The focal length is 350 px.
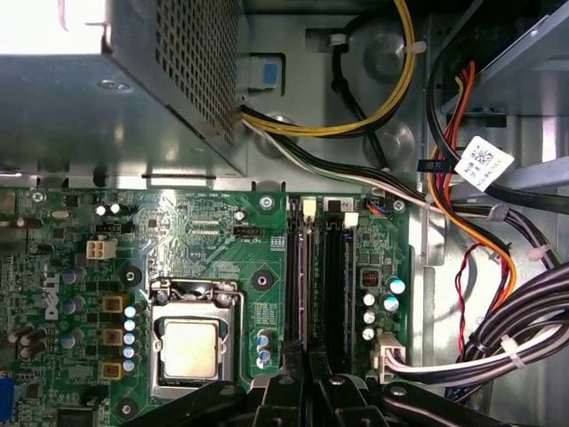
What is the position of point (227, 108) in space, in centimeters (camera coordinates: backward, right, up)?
(-15.2, -2.4, 4.7)

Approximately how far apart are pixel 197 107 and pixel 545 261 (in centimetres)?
15.2

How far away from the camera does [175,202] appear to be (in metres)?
0.20

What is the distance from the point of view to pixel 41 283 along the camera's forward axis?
0.20 metres

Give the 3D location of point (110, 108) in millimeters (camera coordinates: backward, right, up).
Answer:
(-84, -41, 26)

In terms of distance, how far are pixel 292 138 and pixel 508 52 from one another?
10.4 cm

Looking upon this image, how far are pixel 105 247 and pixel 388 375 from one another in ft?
0.53

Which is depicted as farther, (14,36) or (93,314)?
(93,314)

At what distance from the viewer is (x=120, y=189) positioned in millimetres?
200

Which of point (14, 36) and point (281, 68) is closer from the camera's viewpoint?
point (14, 36)

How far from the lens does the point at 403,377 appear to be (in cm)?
15.6

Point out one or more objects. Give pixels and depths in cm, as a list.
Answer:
- white end clip (308, 208): 18.5 cm
- processor socket (191, 346): 19.0 cm

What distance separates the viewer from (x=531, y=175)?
0.11 m

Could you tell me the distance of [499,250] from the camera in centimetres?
17.3

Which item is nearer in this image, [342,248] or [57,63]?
[57,63]

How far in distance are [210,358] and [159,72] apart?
0.510ft

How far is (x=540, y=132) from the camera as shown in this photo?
0.20 m

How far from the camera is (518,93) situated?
0.17 meters
